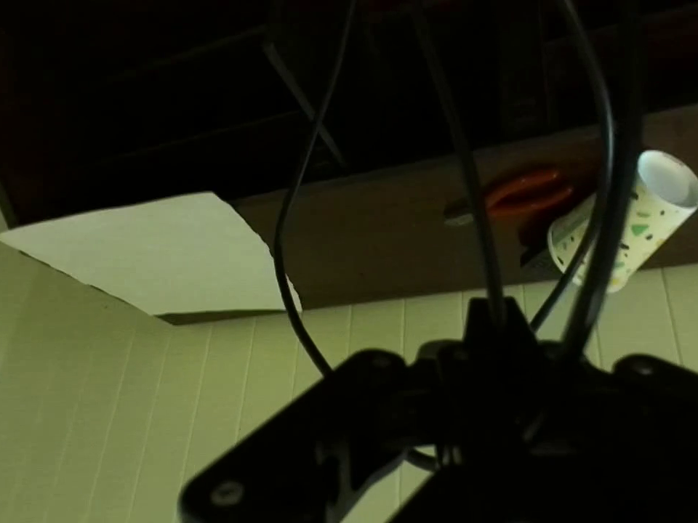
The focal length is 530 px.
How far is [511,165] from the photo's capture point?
1.514 feet

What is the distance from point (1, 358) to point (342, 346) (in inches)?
29.78

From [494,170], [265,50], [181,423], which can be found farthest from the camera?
[181,423]

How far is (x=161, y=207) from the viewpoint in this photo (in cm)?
55.5

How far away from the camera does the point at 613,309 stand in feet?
1.974

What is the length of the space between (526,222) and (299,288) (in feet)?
1.037

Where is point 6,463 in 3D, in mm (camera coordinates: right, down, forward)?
(-588, 349, 975)

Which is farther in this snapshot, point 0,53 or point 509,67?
point 0,53

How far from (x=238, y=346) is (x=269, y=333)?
56mm

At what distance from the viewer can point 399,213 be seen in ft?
1.768

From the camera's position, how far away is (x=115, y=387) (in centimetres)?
92.8

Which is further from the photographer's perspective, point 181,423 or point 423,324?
point 181,423

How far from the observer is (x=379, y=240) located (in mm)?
592

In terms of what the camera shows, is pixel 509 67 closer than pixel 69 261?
Yes

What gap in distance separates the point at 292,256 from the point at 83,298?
62.0cm

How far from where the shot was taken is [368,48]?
2.016 ft

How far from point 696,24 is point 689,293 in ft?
0.945

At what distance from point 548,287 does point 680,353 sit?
0.158 meters

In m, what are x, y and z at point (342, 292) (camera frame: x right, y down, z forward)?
(-0.008, 0.041, 0.719)

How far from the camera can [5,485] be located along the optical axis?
95.4 cm

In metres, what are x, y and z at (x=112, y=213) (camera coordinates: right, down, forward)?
(-0.242, -0.049, 0.572)

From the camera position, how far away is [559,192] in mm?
470

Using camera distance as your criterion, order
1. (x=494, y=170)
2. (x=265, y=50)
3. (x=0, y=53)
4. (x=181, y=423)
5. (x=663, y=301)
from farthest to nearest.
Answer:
(x=181, y=423)
(x=0, y=53)
(x=663, y=301)
(x=494, y=170)
(x=265, y=50)
